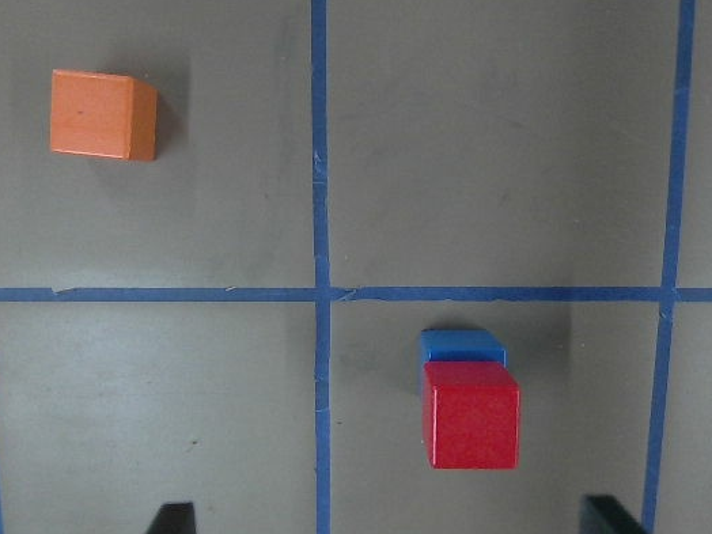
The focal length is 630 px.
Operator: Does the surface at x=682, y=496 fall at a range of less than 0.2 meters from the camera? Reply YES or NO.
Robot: NO.
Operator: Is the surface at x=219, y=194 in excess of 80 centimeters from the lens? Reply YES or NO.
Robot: NO.
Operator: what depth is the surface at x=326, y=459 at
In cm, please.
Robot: Around 45 centimeters.
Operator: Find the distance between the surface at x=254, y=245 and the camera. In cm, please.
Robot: Around 43 centimeters.
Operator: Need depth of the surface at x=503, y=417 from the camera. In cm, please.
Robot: Around 35 centimeters.
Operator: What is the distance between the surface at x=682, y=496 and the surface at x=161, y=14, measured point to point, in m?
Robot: Around 0.49 meters.
